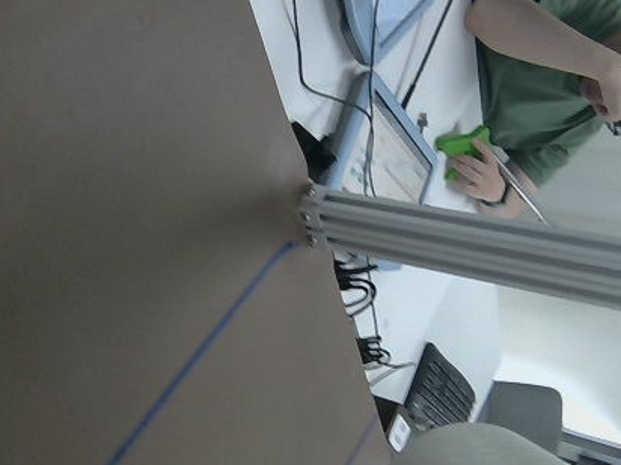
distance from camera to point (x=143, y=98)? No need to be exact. 20in
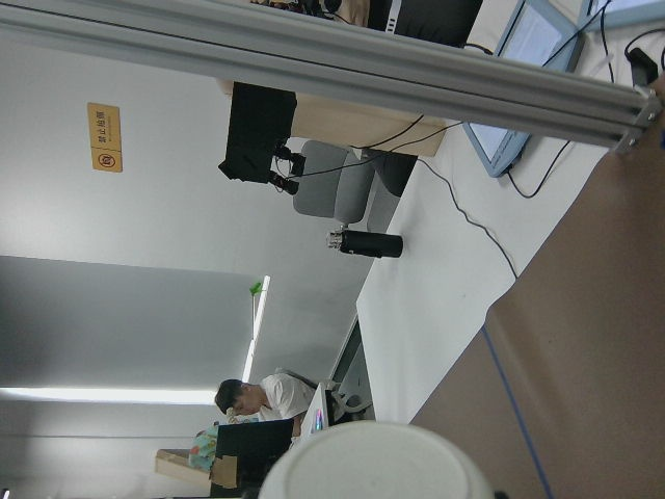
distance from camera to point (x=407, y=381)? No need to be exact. 52in
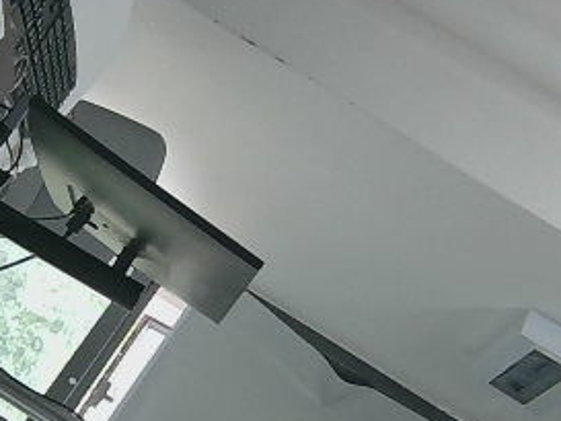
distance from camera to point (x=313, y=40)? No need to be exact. 99in
